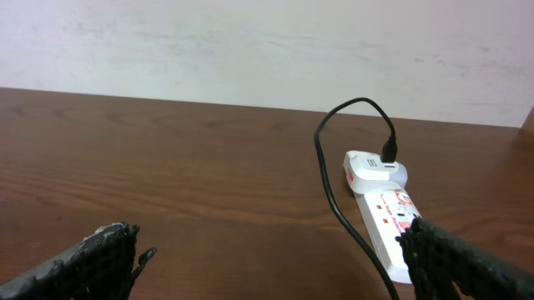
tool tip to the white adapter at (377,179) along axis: 21.3 centimetres
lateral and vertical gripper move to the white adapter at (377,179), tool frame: right 13.6 centimetres; down 10.0 centimetres
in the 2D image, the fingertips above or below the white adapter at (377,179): below
